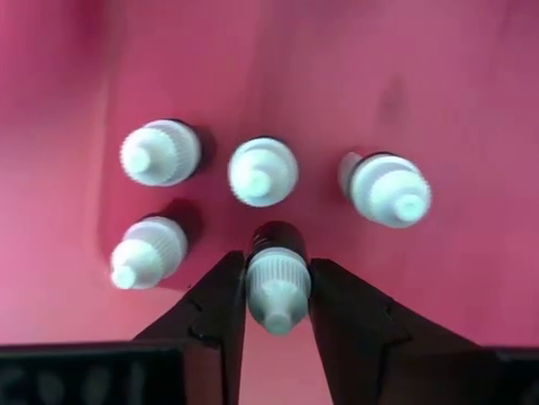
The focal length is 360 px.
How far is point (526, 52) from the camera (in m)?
0.111
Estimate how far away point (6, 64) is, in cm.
12.8
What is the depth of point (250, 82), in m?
0.121
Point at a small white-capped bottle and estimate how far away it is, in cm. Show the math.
Position in the image: (161, 146)
Edge pixels: (160, 120), (160, 186)
Apparent size = 186 − 120 = 66 px
Physical size ≈ 1.7 cm
Distance = focal length × physical size ÷ apparent size = 360 × 1.7 ÷ 66 = 9.3 cm
